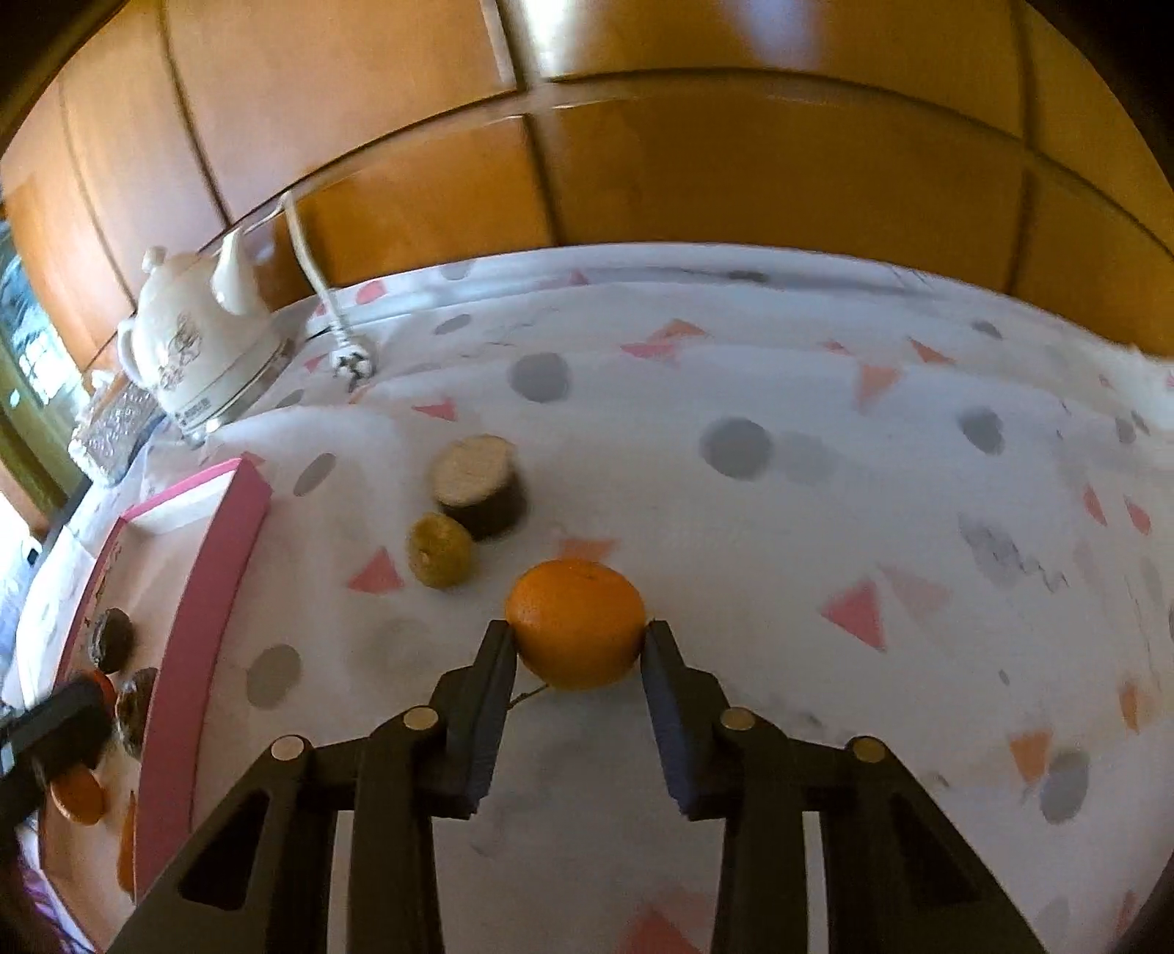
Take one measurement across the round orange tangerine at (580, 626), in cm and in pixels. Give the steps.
Physical size ≈ 3.7 cm
Edges: (554, 558), (604, 686)
Apparent size = √((604 − 554)² + (686 − 558)²) = 137 px
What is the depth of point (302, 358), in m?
0.348
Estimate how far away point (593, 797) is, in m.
0.110
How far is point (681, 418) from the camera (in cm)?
19.9
